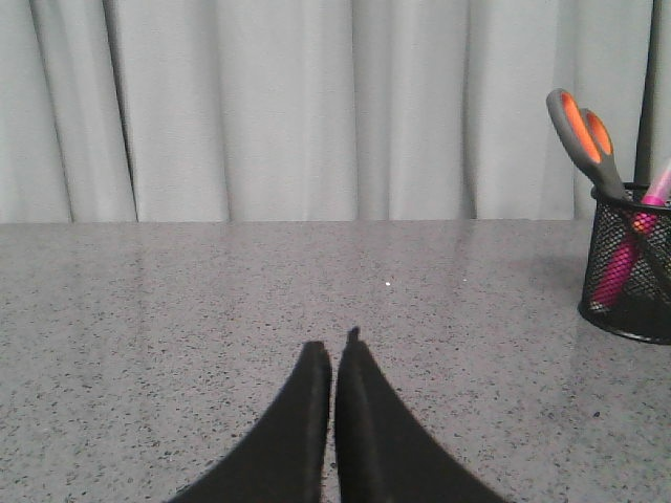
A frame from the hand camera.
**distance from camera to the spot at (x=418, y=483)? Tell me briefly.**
6 centimetres from the camera.

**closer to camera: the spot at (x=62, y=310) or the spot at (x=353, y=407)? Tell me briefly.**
Closer: the spot at (x=353, y=407)

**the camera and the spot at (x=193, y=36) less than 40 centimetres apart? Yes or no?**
no

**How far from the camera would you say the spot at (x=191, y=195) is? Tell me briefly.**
Roughly 62 centimetres from the viewpoint.

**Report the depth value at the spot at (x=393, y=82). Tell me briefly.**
Close to 61 centimetres.

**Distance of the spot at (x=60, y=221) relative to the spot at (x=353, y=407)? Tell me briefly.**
roughly 63 centimetres

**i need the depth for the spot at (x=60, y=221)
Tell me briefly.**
It's about 62 centimetres away.

